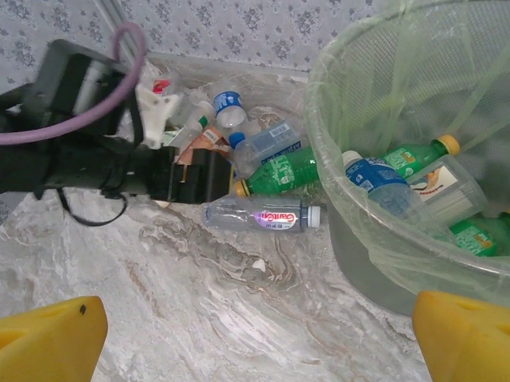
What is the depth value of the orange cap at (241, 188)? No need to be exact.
0.51 meters

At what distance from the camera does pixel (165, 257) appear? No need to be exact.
0.52 meters

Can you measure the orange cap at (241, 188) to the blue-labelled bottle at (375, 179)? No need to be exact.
0.24 meters

